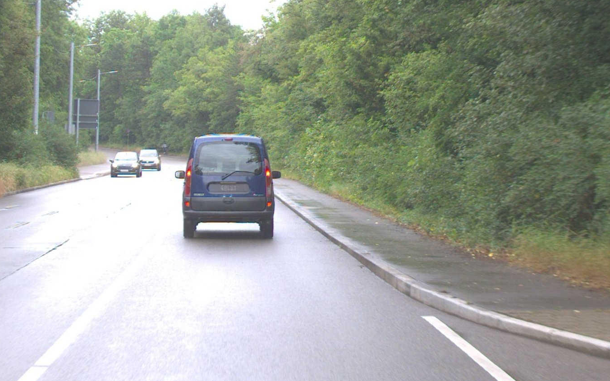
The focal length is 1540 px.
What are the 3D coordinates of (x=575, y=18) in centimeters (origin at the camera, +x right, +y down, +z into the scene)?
(362, -229, 2073)

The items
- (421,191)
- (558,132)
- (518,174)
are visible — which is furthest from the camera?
(421,191)

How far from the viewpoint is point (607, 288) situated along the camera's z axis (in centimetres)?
1589

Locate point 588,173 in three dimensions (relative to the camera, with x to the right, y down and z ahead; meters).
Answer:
(3.46, -0.21, 18.90)

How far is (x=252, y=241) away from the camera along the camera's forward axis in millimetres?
26212

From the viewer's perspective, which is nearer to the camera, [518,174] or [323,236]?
[518,174]

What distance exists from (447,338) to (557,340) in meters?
1.08

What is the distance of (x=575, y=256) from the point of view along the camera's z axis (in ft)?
55.9

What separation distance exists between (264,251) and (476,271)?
19.8ft

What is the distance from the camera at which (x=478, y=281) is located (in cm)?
1672

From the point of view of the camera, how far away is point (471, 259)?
20.0m

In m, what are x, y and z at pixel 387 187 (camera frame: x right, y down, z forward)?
(2.21, -0.08, 41.30)

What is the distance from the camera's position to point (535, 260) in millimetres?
19298

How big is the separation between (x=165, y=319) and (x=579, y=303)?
12.8 ft

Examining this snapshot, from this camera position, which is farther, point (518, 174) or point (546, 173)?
point (518, 174)

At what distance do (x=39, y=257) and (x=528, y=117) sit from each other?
711 centimetres

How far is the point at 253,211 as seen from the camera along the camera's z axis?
2629 centimetres

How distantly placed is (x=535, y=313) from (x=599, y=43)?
7.48 metres

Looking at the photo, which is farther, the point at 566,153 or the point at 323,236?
the point at 323,236

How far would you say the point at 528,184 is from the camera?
21455 millimetres

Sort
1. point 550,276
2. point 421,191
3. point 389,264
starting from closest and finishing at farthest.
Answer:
point 550,276 → point 389,264 → point 421,191

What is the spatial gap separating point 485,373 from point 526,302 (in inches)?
151

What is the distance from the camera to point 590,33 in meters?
20.2
